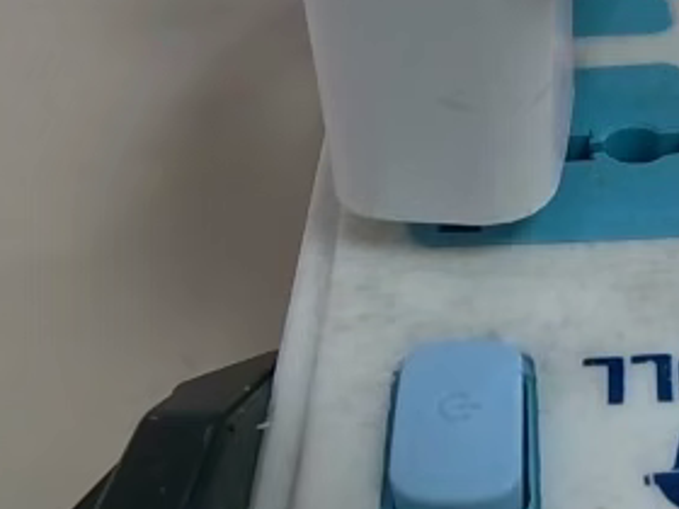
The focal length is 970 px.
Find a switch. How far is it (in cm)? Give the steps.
Position in the image: (459, 456)
Opposite edges: (391, 437), (527, 437)
Size in pixels = 527 - 391 = 136 px
True size ≈ 1.1 cm
Depth = focal length * true size / size in pixels = 970 * 1.1 / 136 = 7.8 cm
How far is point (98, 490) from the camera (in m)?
0.07
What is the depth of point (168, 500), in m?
0.07
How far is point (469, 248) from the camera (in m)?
0.10
